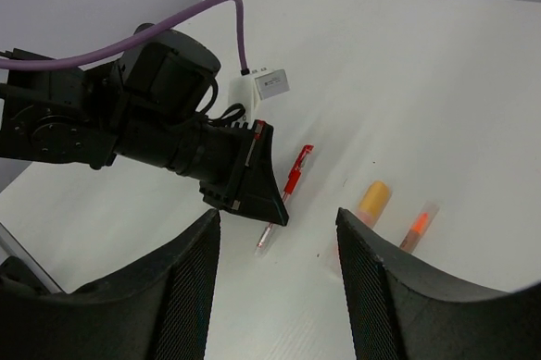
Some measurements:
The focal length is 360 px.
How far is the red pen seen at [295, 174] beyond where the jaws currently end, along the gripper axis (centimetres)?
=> 19.7
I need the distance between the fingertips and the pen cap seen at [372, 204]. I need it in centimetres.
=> 27.2
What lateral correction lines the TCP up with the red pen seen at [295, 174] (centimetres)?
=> 1.9 to the right
